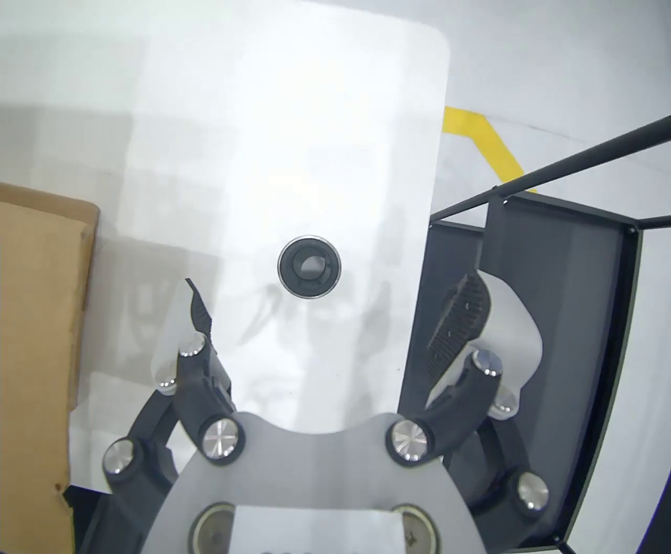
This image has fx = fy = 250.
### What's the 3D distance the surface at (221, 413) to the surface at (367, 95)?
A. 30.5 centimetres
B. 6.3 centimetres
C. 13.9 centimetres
A

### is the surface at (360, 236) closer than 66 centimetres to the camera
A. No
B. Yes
B

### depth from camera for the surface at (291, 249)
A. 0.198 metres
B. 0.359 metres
A

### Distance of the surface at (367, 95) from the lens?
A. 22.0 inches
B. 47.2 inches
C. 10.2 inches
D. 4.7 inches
C

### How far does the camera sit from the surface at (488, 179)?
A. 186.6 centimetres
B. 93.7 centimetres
B

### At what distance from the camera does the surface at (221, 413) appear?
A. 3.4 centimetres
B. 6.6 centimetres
B

